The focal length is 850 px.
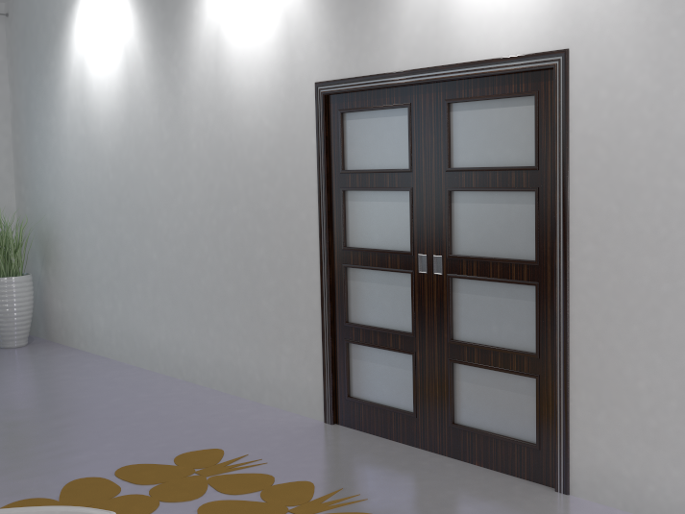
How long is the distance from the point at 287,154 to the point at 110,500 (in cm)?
227

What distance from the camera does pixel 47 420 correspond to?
18.2 feet

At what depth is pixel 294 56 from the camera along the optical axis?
5183mm

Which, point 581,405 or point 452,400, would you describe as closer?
point 581,405

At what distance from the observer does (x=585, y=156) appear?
373 cm

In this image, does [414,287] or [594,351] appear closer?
[594,351]

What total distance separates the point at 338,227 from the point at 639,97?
2053mm

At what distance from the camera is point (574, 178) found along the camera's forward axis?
12.4ft

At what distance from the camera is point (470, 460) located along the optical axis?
442 cm

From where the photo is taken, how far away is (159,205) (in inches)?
257

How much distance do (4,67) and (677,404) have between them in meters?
7.18

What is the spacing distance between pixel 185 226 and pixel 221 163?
25.8 inches

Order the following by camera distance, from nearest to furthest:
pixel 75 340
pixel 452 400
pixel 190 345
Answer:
pixel 452 400 → pixel 190 345 → pixel 75 340

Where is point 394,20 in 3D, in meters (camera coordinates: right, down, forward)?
(0.28, -1.26, 4.53)

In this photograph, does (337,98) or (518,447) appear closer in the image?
(518,447)

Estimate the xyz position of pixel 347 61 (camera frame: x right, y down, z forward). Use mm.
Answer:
(28, -1113, 4834)

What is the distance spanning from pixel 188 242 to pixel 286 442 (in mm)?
1952

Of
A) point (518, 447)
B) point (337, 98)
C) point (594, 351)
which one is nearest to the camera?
point (594, 351)

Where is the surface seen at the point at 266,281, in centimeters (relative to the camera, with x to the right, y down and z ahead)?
(-49, 16, 559)

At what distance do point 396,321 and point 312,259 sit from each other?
2.42 ft

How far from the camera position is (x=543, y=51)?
3.85m

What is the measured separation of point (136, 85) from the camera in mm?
6613

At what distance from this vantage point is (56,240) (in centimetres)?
793
